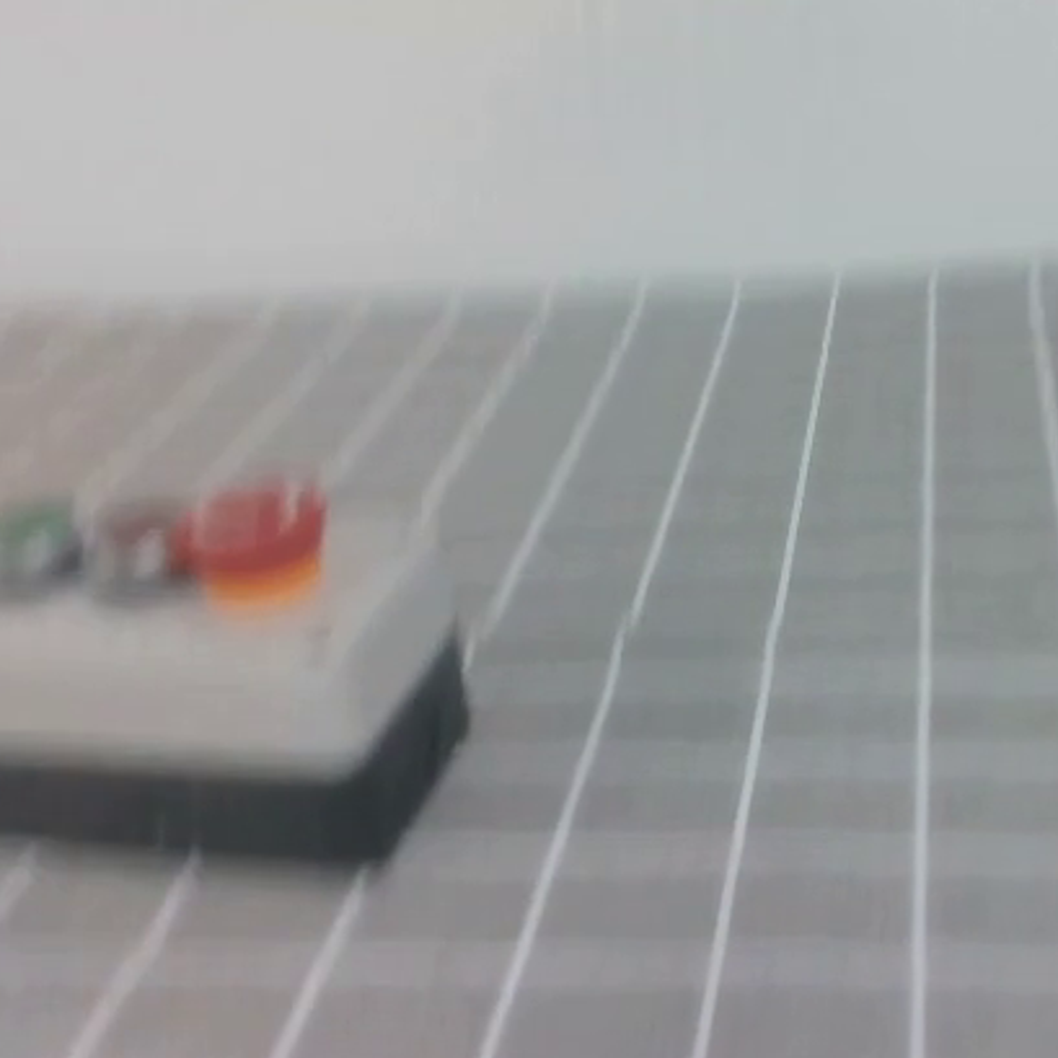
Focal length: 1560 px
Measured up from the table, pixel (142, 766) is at 3 cm.
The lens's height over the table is 27 cm.
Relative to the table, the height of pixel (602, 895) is 0 cm.
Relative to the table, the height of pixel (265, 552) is 8 cm.
